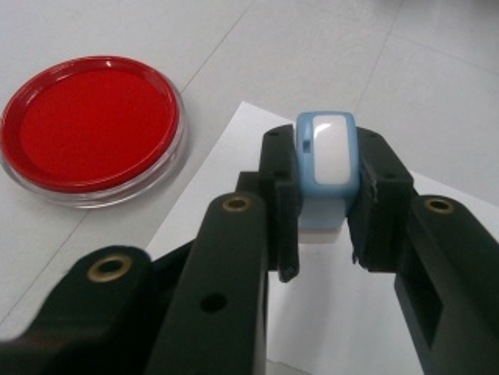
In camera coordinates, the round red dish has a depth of 6 inches.
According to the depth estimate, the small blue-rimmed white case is 4 inches from the camera.
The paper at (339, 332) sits 5 inches from the camera.
